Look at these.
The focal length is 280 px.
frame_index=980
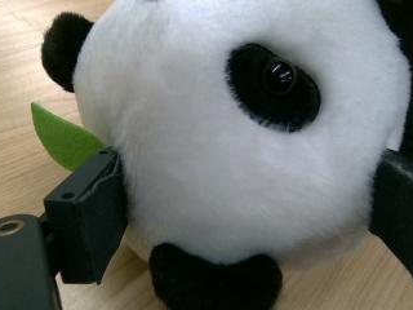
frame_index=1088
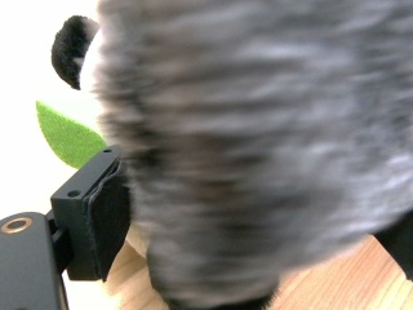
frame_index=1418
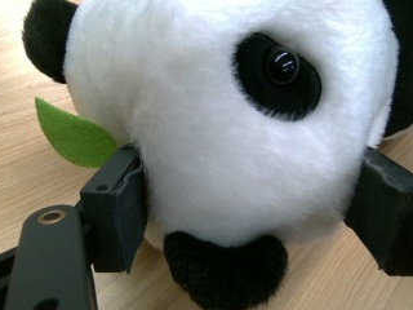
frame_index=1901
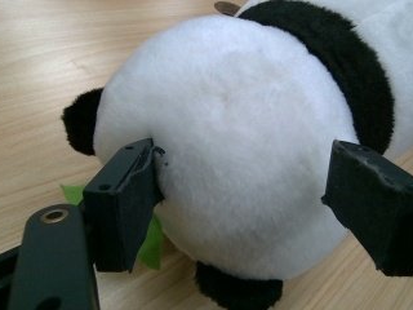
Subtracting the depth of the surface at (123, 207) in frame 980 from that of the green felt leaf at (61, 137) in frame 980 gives two centimetres.
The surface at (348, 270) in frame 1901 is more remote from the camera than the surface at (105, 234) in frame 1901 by eleven centimetres.
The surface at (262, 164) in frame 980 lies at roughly seven centimetres from the camera.
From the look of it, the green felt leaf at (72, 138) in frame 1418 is eleven centimetres from the camera.
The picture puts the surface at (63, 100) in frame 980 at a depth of eighteen centimetres.
